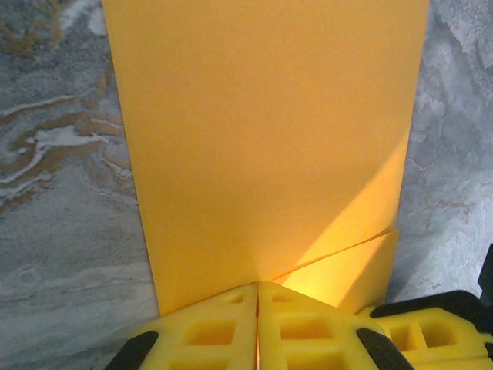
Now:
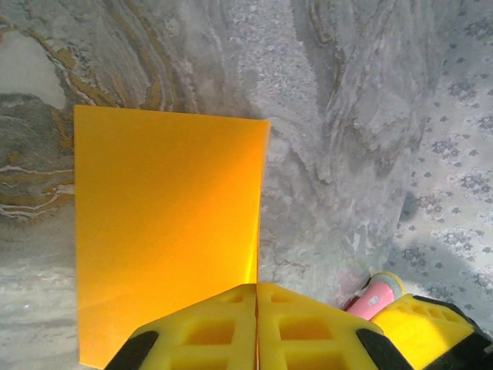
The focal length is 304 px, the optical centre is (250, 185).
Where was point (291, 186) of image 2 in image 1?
[442, 84]
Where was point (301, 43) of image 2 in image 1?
out of view
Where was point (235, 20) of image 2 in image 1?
out of view
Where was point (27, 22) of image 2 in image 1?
out of view
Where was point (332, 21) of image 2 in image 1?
out of view
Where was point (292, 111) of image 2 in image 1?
out of view
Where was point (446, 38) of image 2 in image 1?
out of view
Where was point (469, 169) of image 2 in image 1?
out of view
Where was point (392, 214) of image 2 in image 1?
out of view
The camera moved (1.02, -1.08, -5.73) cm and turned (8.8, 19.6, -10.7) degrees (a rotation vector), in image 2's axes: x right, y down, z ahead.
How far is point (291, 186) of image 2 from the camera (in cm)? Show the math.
Match in image 1: (442, 84)
Lens distortion: small
Corrected for the turn = (442, 84) rotated by (-8.8, -19.6, 10.7) degrees = (324, 166)
Disparity in x = 324 − 291 = 33 px
Pixels from centre = 324 − 250 = 74 px
Depth = (focal length × move right − pixels from centre × move ahead) / disparity = (304 × 1.02 − 74 × (-5.73)) / 33 = (310.08 − (-424.02)) / 33 = 734.1 / 33 = 22.2 cm
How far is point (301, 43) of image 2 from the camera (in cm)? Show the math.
Match in image 1: out of view, so can't triangulate
Depth ≈ 18.0 cm
